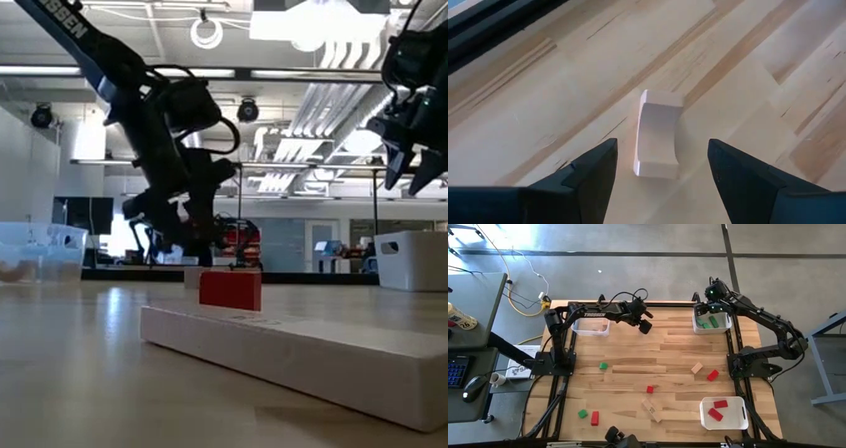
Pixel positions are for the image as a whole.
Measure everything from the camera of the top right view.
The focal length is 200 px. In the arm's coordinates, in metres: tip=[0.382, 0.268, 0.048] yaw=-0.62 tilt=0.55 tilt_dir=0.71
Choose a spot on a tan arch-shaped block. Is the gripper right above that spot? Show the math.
Tan arch-shaped block: pixel (658, 140)
Going straight down, the gripper lands at: (652, 150)
Gap right in the picture ≈ 0.006 m
Gap up in the picture ≈ 0.008 m
Picture right, in the arm's axes = (cos(yaw), sin(yaw)) = (cos(-0.62), sin(-0.62)) = (0.814, -0.581)
Picture up, in the arm's axes = (-sin(yaw), cos(yaw)) = (0.581, 0.814)
Move = gap right · picture right + gap up · picture up = 0.006 · (0.814, -0.581) + 0.008 · (0.581, 0.814) = (0.010, 0.003) m
Goal = tip + move = (0.382, 0.268) + (0.010, 0.003) = (0.392, 0.271) m
Distance to move = √(0.010² + 0.003²) = 0.010 m
Lined up (within 0.02 m)? 0.010 < 0.02, so yes
